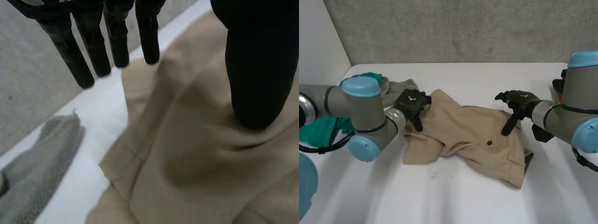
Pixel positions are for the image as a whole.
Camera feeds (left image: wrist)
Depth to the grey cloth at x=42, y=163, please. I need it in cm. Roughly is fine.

approx. 24 centimeters

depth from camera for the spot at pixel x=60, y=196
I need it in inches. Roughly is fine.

approx. 8 inches

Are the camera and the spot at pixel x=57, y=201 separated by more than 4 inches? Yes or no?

yes

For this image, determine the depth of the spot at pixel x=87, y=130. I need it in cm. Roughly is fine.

approx. 30 centimeters

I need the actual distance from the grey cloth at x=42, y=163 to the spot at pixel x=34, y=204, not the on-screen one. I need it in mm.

approx. 55 millimeters

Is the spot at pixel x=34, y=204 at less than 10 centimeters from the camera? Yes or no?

no

